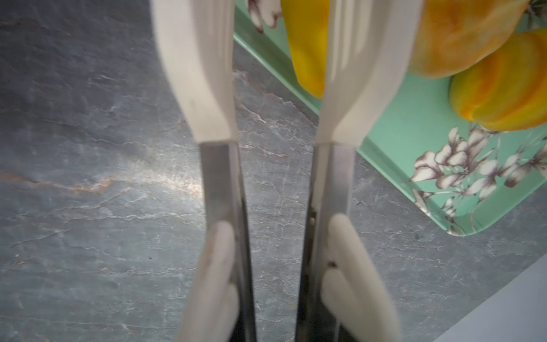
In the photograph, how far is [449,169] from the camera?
0.669 feet

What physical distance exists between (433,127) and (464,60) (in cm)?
7.4

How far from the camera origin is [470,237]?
26.7 cm

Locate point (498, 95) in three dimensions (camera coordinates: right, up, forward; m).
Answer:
(0.165, 0.048, 0.142)

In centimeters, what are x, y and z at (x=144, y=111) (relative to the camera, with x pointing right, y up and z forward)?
(-10.0, 3.8, 14.5)

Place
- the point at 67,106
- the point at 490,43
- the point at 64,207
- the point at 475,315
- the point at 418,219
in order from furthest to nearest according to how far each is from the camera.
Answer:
the point at 475,315
the point at 418,219
the point at 64,207
the point at 67,106
the point at 490,43

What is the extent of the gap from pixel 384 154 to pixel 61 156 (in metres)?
0.274

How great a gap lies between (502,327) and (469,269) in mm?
140

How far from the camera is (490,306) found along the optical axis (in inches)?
13.60

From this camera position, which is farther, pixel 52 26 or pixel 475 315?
pixel 475 315

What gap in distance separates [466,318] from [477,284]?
0.319ft

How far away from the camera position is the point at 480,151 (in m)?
0.200

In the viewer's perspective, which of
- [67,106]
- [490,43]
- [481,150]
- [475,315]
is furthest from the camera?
[475,315]

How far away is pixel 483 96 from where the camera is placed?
0.147 meters

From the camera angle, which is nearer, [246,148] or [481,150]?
[246,148]

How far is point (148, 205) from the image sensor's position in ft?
0.578

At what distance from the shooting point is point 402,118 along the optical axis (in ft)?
0.566

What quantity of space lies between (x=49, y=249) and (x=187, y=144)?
6.57 inches

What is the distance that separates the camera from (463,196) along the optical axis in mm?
225

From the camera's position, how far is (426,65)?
0.123 meters

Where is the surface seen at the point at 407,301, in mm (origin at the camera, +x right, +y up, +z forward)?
(211, -207, 310)

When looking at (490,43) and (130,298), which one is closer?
(490,43)

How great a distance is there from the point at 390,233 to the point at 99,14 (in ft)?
1.068
